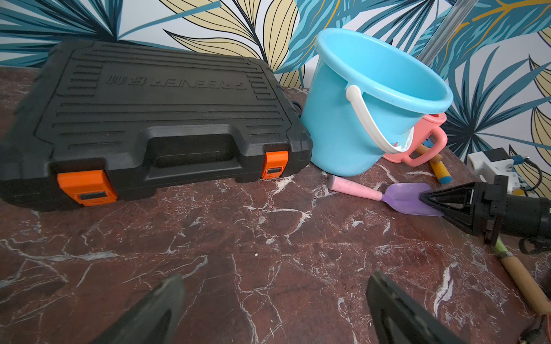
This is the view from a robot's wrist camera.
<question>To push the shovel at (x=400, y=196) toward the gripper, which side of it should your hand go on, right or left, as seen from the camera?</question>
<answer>right</answer>
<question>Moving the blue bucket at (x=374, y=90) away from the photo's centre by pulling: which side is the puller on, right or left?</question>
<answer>right</answer>
